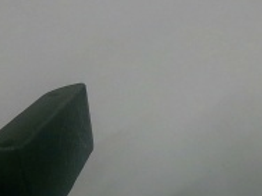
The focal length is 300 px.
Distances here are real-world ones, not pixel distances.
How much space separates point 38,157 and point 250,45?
0.456ft

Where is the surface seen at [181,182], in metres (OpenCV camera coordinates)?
(0.021, 0.036, 0.124)

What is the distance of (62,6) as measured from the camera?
0.796ft

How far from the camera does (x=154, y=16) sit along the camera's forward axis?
0.211 metres

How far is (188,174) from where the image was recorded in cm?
12.6

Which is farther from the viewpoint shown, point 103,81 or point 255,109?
point 103,81

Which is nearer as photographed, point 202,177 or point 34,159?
point 34,159

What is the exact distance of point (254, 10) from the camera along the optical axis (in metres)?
0.192

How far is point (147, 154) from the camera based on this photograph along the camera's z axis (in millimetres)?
138

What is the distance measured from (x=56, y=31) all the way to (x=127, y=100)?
89mm

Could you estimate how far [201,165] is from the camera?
0.127m

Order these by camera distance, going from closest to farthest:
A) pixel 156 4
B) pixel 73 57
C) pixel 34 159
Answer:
pixel 34 159
pixel 73 57
pixel 156 4

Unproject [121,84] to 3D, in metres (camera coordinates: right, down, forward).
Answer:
(-0.004, -0.008, 0.172)

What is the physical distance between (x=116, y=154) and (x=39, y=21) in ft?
0.444

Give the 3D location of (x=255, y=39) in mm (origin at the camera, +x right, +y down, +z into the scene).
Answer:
(75, -36, 173)

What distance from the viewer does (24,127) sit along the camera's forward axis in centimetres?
8.0

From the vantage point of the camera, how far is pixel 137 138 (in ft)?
0.476

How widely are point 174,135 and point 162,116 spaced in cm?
1.4

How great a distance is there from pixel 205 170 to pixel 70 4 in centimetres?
17.2

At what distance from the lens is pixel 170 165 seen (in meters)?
0.131

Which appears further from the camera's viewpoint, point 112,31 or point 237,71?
point 112,31

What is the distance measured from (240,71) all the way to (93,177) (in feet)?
0.303

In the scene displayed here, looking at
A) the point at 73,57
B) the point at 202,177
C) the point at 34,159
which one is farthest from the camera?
the point at 73,57
